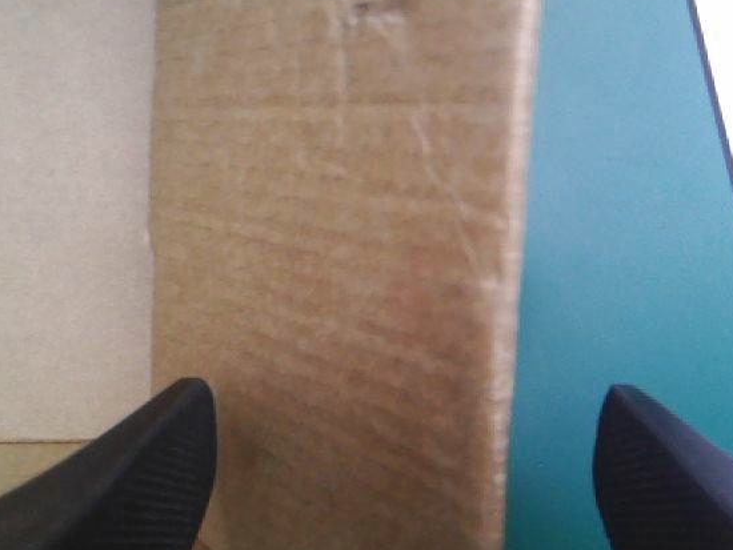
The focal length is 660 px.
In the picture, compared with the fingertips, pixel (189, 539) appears lower.
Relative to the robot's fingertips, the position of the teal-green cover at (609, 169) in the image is higher.
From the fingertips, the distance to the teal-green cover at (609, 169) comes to 105 mm.
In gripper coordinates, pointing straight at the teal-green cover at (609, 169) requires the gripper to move up.
